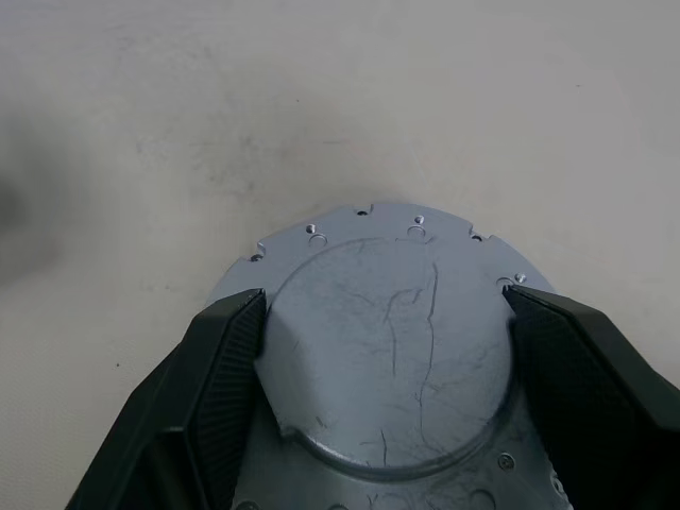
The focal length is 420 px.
**Question:** Is it the case that the spot at [190, 51] lies farther from the camera than the spot at [451, 477]?
**Answer:** yes

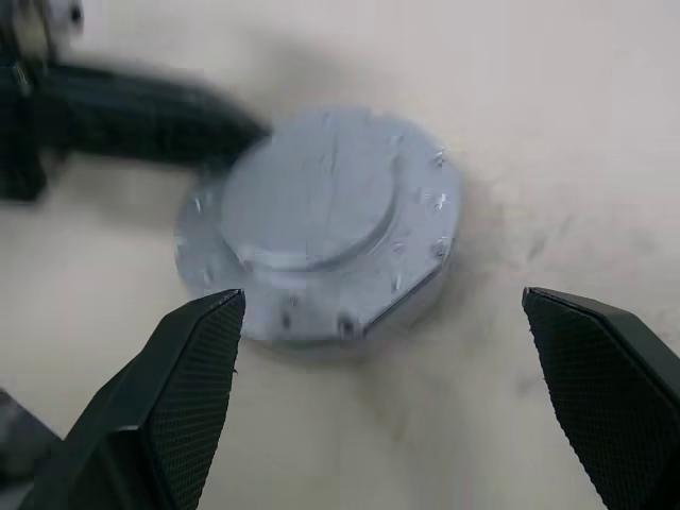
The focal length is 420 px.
**Question:** Is it the case that the spot at [290, 149] lies farther from the camera than the spot at [324, 339]?
**Answer:** yes

